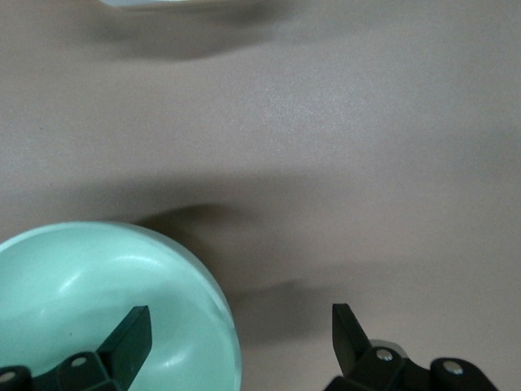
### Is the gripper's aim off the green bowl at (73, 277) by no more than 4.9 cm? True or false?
false

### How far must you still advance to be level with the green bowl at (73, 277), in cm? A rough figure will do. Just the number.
1

